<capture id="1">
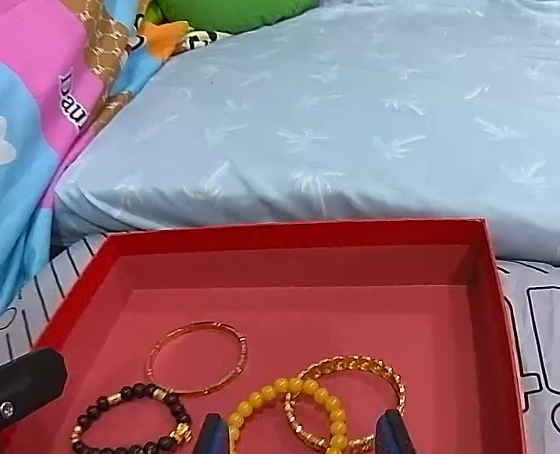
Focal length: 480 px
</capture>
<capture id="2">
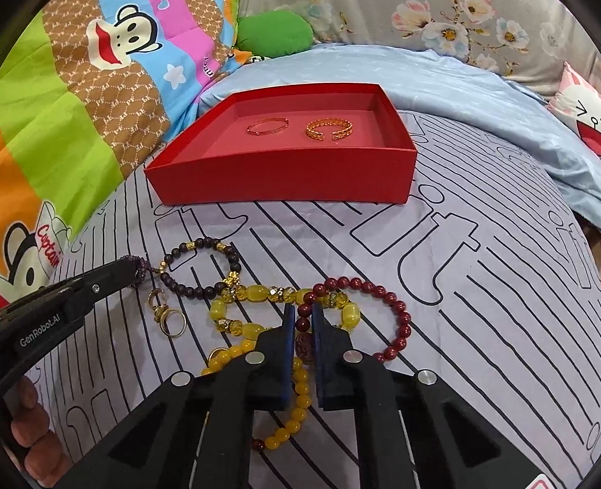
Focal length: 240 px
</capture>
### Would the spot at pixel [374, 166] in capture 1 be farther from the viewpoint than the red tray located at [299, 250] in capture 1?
yes

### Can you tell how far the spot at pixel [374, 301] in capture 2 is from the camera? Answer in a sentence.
The depth is 0.137 m.

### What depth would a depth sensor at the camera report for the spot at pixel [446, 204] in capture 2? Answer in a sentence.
I'd estimate 0.180 m.

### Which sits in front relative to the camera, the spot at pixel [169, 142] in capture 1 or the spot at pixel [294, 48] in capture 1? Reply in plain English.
The spot at pixel [169, 142] in capture 1, by the look of it.

